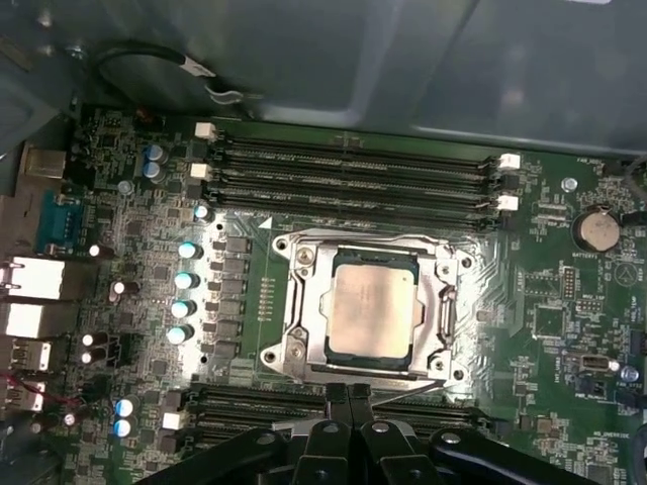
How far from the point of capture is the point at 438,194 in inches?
8.09

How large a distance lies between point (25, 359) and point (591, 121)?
0.905ft

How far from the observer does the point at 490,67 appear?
0.471 ft

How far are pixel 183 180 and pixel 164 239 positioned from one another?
1.25 inches

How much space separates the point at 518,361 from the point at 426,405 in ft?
0.170

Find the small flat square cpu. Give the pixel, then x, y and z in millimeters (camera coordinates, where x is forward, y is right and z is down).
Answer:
[374, 316], at (192, 26, 33)

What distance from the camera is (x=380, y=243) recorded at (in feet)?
0.660

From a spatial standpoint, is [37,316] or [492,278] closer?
[37,316]

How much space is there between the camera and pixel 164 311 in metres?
0.198

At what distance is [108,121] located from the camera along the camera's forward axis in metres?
0.206

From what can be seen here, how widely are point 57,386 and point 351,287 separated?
0.483ft

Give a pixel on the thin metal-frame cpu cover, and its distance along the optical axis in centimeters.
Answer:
(440, 306), 19.6 centimeters

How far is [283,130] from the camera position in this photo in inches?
8.16

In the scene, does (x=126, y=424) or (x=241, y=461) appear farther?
(x=126, y=424)

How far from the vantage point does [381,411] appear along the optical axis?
7.57 inches

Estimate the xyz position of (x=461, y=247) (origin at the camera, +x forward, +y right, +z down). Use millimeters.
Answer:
(204, 72, 0)

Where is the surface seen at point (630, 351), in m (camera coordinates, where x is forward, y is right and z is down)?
(0.201, 0.157, 0.053)

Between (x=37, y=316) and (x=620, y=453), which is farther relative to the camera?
(x=620, y=453)

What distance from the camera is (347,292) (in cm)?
19.3
